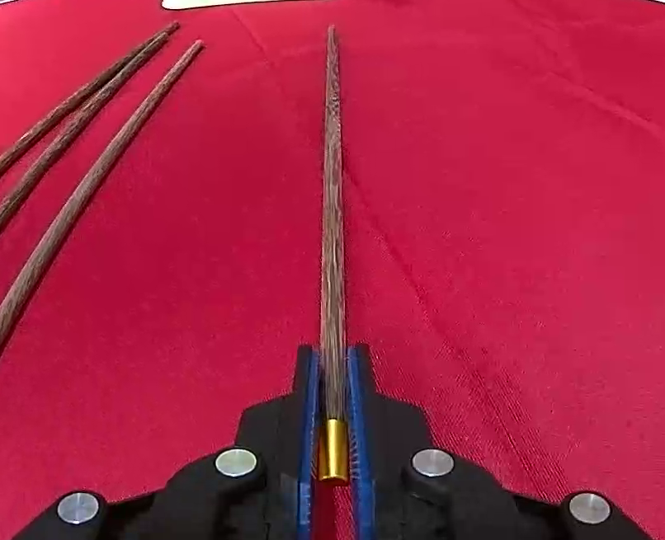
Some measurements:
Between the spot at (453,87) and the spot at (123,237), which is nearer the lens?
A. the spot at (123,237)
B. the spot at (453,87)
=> A. the spot at (123,237)
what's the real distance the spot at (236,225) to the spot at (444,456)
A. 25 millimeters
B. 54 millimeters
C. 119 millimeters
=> C. 119 millimeters
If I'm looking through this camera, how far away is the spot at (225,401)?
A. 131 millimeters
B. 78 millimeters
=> A. 131 millimeters
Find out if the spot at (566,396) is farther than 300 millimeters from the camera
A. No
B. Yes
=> A. No
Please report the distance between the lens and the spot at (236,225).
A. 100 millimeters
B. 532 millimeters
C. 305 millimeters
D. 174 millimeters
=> D. 174 millimeters
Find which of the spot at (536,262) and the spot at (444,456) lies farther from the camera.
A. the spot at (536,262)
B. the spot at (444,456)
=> A. the spot at (536,262)
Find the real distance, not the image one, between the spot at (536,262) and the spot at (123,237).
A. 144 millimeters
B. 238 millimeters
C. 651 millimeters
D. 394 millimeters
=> A. 144 millimeters
